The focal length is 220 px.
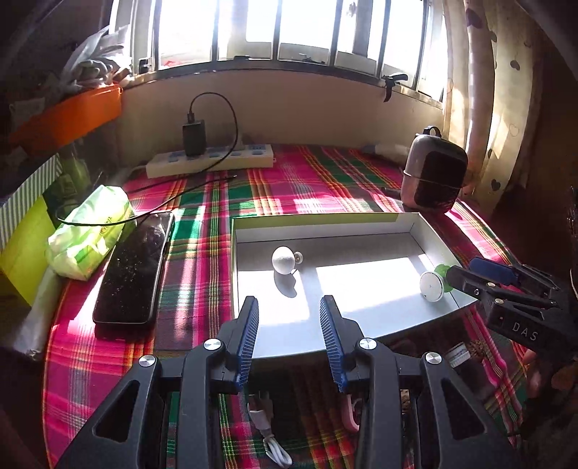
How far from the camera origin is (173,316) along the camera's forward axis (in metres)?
0.17

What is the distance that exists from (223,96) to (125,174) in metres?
0.28

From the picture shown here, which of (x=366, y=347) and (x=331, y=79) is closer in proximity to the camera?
(x=366, y=347)

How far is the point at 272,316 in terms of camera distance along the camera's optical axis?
0.18 metres

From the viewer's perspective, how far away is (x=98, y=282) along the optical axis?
18.3 centimetres

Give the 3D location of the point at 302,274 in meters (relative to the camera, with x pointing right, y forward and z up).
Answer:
(0.014, 0.222, -0.029)

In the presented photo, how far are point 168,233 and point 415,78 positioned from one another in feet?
2.42

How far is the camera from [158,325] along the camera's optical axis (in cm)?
16.6

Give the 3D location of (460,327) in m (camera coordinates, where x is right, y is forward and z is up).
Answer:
(0.190, 0.179, -0.090)

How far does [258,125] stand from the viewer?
476 mm

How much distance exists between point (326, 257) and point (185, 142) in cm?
34.0

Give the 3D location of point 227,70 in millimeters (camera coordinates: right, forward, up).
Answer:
(-136, 370, 392)

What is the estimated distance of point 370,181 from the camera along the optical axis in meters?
0.41

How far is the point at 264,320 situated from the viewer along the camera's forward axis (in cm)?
18.0

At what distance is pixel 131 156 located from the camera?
0.42 m

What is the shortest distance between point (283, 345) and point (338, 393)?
0.06 meters

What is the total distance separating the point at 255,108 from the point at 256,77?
0.08m

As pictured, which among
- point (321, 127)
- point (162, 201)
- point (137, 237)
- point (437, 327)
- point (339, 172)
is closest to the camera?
point (437, 327)

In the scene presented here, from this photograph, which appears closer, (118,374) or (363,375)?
(363,375)

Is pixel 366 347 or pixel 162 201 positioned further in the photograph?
pixel 162 201

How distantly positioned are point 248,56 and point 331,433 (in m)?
0.63

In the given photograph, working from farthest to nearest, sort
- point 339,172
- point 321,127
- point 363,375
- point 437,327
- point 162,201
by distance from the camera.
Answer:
1. point 321,127
2. point 339,172
3. point 162,201
4. point 437,327
5. point 363,375

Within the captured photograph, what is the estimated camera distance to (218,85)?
0.39m
